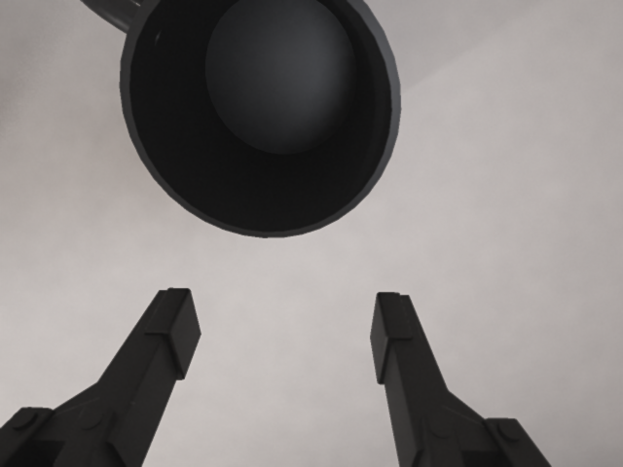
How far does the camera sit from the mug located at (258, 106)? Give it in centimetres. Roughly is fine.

about 20 cm

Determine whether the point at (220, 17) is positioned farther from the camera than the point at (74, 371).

no

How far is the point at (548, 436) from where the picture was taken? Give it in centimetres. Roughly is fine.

about 41 cm

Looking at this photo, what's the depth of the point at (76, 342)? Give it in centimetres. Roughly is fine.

about 31 cm

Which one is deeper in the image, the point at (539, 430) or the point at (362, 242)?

the point at (539, 430)

